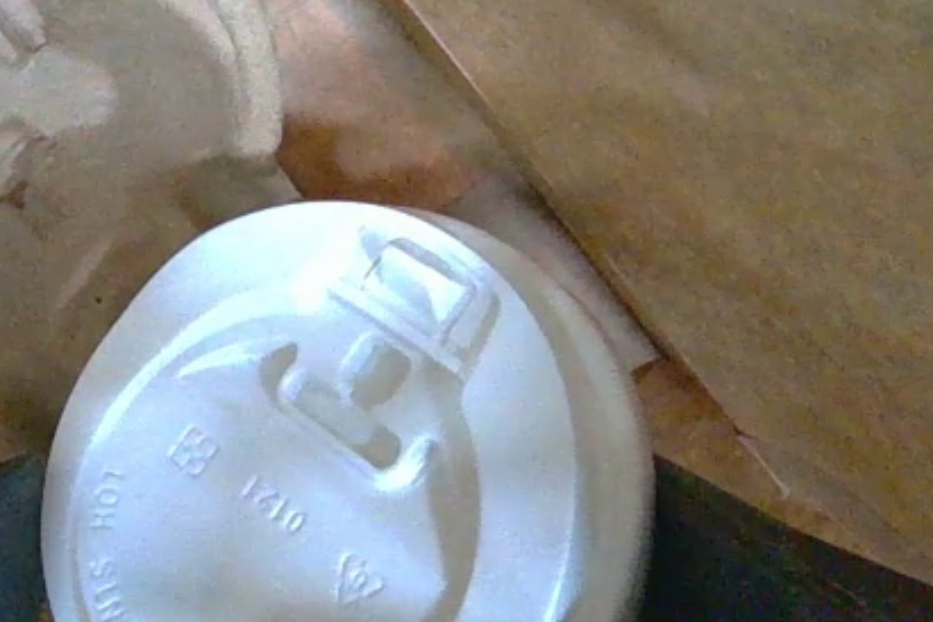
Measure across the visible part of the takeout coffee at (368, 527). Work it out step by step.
Physical size ≈ 7.4 cm
Edges: (46, 474), (644, 574)
Size in pixels = √((644 − 46)² + (574 − 474)²) = 606 px
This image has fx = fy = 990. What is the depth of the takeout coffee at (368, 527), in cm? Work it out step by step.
Depth = focal length × physical size / size in pixels = 990 × 7.4 / 606 = 12.1 cm
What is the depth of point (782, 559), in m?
0.099
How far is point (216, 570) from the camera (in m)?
0.117
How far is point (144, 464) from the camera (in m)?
0.122
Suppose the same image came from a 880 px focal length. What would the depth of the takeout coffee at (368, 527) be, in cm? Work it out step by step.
Depth = focal length × physical size / size in pixels = 880 × 7.4 / 606 = 10.7 cm
